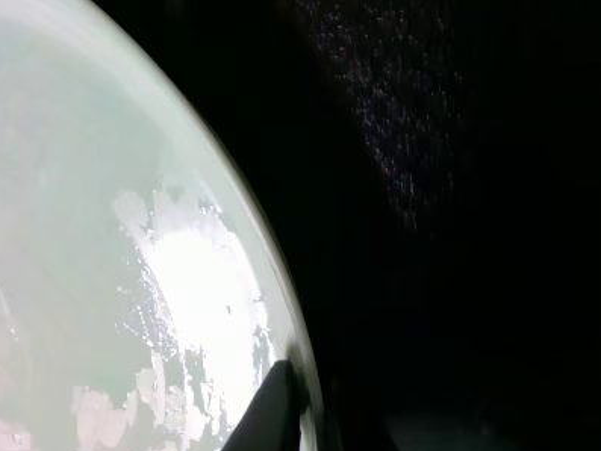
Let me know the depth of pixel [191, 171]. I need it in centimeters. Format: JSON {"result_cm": 10.1}
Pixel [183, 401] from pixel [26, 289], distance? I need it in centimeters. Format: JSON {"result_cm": 4.8}
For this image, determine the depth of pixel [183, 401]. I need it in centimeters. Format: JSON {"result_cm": 11.5}
